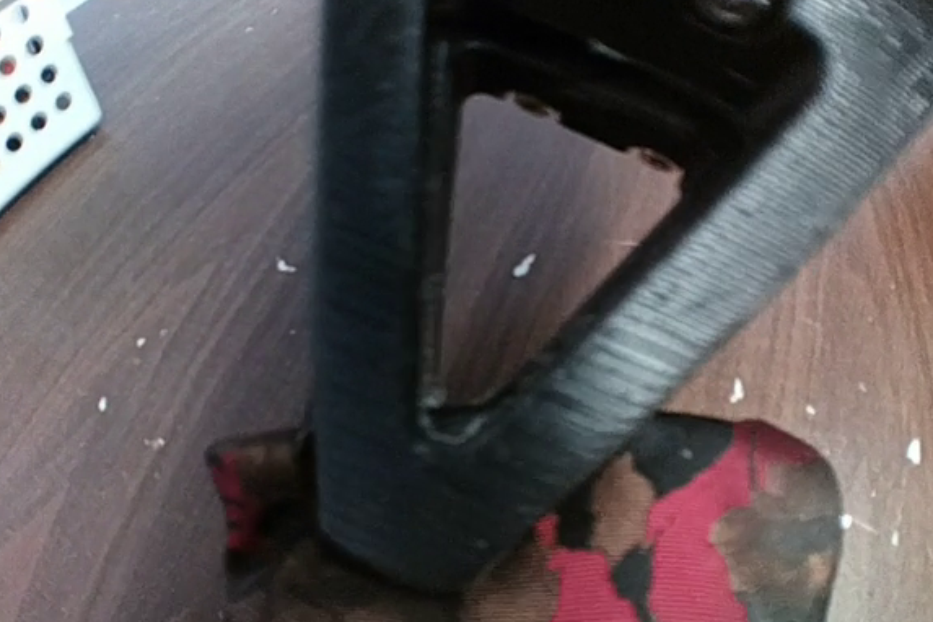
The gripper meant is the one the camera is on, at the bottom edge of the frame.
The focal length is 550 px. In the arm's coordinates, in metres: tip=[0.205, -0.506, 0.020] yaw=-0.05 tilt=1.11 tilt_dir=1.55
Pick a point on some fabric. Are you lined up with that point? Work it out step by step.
Fabric: at (686, 567)
Spot straight below the gripper: (493, 595)
Gap right in the image ≈ 0.020 m
Gap up in the image ≈ -0.007 m (measured in the arm's xy plane; from this camera angle, the point appears above the landing spot)
Image right, in the arm's axes = (cos(yaw), sin(yaw)) = (cos(-0.05), sin(-0.05)) = (0.999, -0.050)
Image up, in the arm's axes = (-sin(yaw), cos(yaw)) = (0.050, 0.999)
Move = gap right · image right + gap up · image up = 0.020 · (0.999, -0.050) + (-0.007) · (0.050, 0.999) = (0.020, -0.008) m
Target = tip + move = (0.205, -0.506) + (0.020, -0.008) = (0.225, -0.514) m
Length of the move = √(0.020² + (-0.008)²) = 0.022 m
Lined up (within 0.02 m)? 0.022 ≥ 0.02, so no
